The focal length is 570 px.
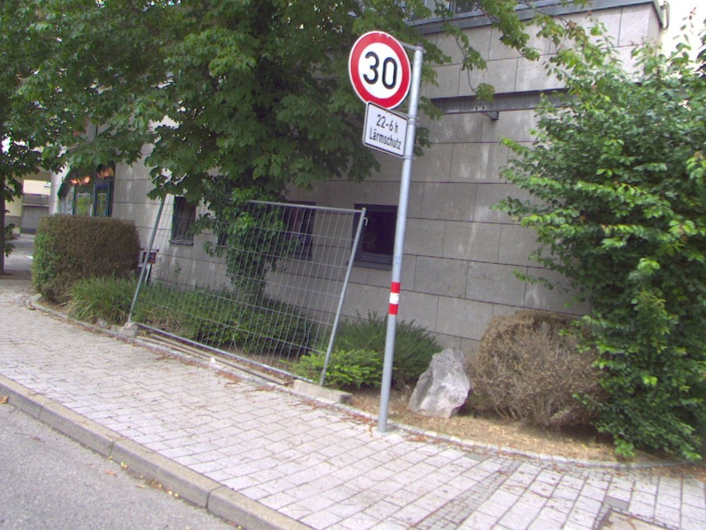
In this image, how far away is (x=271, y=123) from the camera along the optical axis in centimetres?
716

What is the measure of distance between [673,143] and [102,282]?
7.66m

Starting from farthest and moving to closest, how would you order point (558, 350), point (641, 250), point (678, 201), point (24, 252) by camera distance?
point (24, 252) → point (558, 350) → point (641, 250) → point (678, 201)

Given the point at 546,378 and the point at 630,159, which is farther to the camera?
the point at 546,378

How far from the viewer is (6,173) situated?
12.2 metres

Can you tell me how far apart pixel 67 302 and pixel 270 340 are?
3.95 metres

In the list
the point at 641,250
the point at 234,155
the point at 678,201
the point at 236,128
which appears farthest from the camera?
the point at 234,155

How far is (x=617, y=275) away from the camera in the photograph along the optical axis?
5.03 meters

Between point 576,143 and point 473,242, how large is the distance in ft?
7.94

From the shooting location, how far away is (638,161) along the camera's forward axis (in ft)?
14.9

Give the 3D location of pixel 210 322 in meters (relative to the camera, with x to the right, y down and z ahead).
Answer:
(-1.82, 0.70, 7.30)

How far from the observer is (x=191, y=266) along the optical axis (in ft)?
36.8

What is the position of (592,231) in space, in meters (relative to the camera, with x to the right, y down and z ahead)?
(2.00, -0.27, 4.77)

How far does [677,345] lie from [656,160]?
5.02 ft

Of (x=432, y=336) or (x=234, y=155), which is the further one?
(x=432, y=336)

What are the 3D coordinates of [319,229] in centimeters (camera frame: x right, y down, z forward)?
(-55, -55, 920)

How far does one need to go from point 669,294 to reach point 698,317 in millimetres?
281

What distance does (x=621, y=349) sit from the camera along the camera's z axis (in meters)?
4.87

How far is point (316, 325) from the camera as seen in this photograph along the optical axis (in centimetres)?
853

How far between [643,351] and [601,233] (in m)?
1.01

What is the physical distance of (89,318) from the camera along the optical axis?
819 centimetres

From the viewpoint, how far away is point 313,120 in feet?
21.1
